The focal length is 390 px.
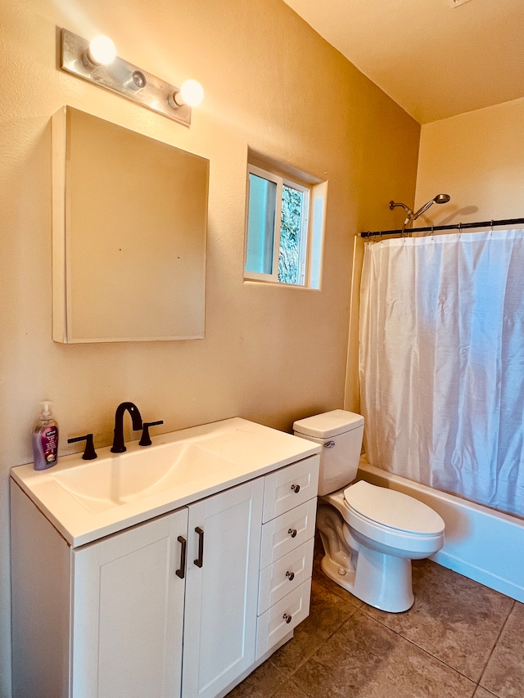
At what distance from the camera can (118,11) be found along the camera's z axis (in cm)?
124

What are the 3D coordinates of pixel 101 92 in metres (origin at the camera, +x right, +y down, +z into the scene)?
(-0.51, -0.81, 1.23)

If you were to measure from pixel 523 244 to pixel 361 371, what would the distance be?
107 cm

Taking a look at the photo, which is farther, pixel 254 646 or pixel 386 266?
pixel 386 266

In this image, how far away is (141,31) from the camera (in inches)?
51.0

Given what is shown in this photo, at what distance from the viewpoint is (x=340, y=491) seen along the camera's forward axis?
6.63 feet

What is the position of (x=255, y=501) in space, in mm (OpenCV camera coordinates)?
(-20, 489, 1250)

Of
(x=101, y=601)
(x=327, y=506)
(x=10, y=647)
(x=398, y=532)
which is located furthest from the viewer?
(x=327, y=506)

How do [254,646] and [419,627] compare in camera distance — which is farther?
[419,627]

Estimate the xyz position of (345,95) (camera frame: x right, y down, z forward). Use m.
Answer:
(0.46, -1.39, 2.14)

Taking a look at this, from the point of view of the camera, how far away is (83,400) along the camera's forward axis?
129 centimetres

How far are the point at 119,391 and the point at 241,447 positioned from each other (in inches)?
18.9

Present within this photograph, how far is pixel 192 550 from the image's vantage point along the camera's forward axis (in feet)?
3.53

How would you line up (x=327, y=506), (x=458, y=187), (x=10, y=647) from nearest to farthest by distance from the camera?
(x=10, y=647)
(x=327, y=506)
(x=458, y=187)

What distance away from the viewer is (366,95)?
227 centimetres

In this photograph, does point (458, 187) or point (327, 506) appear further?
point (458, 187)

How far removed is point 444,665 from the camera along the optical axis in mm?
1493

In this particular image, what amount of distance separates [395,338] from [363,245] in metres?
0.62

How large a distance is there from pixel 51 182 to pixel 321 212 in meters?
1.36

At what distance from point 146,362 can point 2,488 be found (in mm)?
577

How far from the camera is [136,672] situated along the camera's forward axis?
3.22 feet

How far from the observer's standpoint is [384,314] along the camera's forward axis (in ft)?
7.59

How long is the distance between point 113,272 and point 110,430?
554 mm
